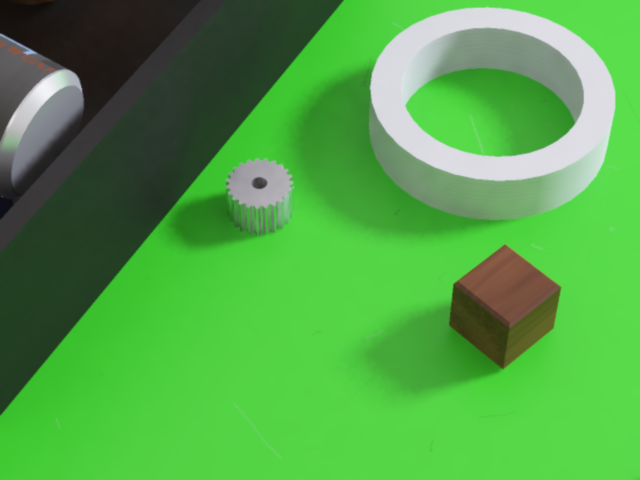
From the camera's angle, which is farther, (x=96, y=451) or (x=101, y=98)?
(x=101, y=98)

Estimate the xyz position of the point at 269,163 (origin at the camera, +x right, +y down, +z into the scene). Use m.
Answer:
(-0.020, -0.031, 0.651)

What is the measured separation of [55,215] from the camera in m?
0.57

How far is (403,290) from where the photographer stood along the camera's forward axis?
0.63 meters

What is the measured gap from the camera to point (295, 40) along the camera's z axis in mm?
706

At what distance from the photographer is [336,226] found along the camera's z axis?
2.138 ft

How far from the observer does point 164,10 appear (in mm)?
730

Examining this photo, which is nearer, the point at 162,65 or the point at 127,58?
the point at 162,65

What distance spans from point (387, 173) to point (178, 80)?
0.339 feet

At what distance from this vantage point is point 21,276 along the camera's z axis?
56.5 cm

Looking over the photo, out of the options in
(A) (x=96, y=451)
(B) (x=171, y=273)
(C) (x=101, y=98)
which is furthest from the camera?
(C) (x=101, y=98)

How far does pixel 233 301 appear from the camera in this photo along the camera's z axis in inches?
24.68

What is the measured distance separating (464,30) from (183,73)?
0.14 m

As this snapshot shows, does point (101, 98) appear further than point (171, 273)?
Yes

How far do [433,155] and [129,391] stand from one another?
0.505 feet

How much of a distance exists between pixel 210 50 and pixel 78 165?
3.49 inches

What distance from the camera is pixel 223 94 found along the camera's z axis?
0.66 m

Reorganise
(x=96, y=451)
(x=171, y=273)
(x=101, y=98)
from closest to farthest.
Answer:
(x=96, y=451) < (x=171, y=273) < (x=101, y=98)

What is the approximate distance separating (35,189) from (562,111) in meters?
0.24

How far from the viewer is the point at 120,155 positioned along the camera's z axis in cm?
59.8

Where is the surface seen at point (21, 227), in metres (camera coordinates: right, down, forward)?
(-0.103, -0.004, 0.553)

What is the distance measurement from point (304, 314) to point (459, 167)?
8.6 cm

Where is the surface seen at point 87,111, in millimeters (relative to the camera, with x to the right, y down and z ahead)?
(-100, -55, 689)
